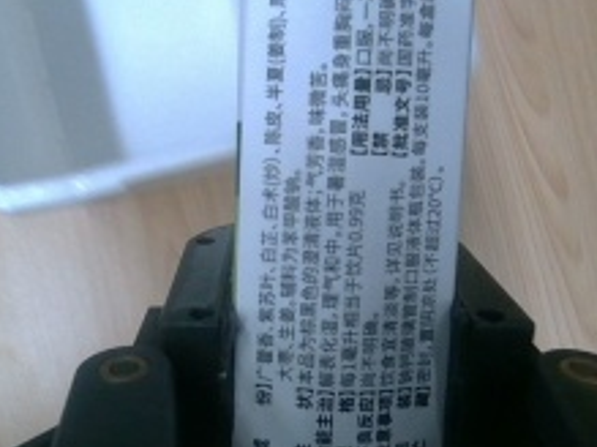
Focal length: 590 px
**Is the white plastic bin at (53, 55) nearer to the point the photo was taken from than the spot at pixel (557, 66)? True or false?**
true

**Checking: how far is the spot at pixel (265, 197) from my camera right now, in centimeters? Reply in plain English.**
The spot at pixel (265, 197) is at a depth of 7.6 centimeters.

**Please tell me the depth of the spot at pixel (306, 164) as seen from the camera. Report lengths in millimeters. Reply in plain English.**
The distance between the lens and the spot at pixel (306, 164) is 75 millimeters.

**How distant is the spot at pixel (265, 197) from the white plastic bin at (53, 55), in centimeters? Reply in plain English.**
distance from the white plastic bin at (53, 55) to the spot at pixel (265, 197) is roughly 27.3 centimeters

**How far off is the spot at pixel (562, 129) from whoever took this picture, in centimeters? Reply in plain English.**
From where the picture was taken, the spot at pixel (562, 129) is about 35.0 centimeters away.

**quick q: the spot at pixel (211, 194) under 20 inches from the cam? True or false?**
true

